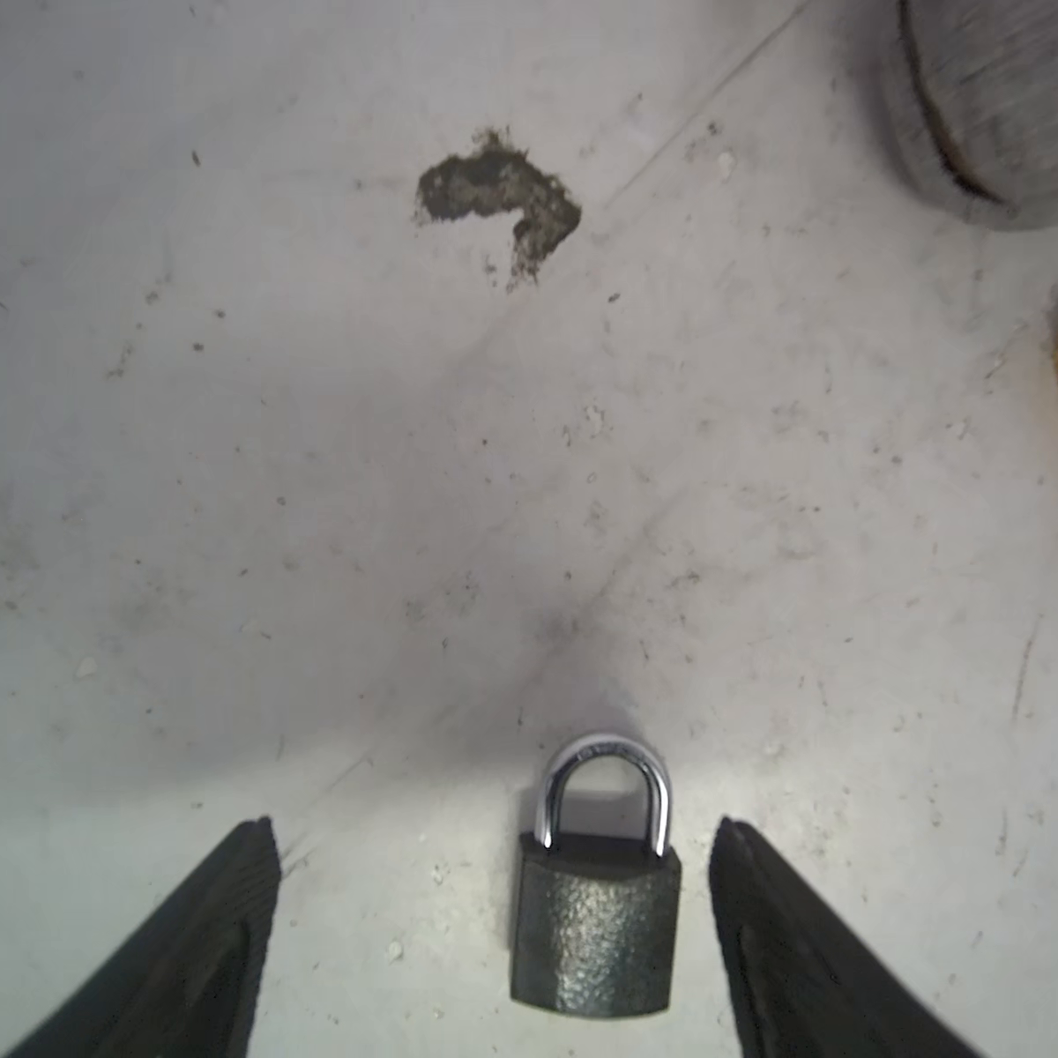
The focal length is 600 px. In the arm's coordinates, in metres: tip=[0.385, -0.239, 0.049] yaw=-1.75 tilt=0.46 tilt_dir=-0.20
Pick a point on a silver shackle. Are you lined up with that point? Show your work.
Silver shackle: at (588, 747)
Spot straight below the gripper: (493, 781)
Offset right in the picture ≈ 0.020 m
Offset up in the picture ≈ 0.008 m
Picture right, in the arm's axes = (cos(yaw), sin(yaw)) = (cos(-1.75), sin(-1.75)) = (-0.178, -0.984)
Picture up, in the arm's axes = (-sin(yaw), cos(yaw)) = (0.984, -0.178)
Move = offset right × picture right + offset up × picture up = 0.020 × (-0.178, -0.984) + 0.008 × (0.984, -0.178) = (0.004, -0.021) m
New position = tip + move = (0.385, -0.239) + (0.004, -0.021) = (0.389, -0.260) m
Distance to move = √(0.004² + (-0.021)²) = 0.021 m
Lined up (within 0.02 m)? 0.021 ≥ 0.02, so no
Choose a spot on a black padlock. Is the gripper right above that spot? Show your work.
Black padlock: at (599, 887)
Spot straight below the gripper: (493, 781)
Offset right in the picture ≈ 0.021 m
Offset up in the picture ≈ -0.015 m
Picture right, in the arm's axes = (cos(yaw), sin(yaw)) = (cos(-1.75), sin(-1.75)) = (-0.178, -0.984)
Picture up, in the arm's axes = (-sin(yaw), cos(yaw)) = (0.984, -0.178)
Move = offset right × picture right + offset up × picture up = 0.021 × (-0.178, -0.984) + (-0.015) × (0.984, -0.178) = (-0.018, -0.018) m
New position = tip + move = (0.385, -0.239) + (-0.018, -0.018) = (0.367, -0.257) m
Distance to move = √((-0.018)² + (-0.018)²) = 0.025 m
Lined up (within 0.02 m)? 0.025 ≥ 0.02, so no
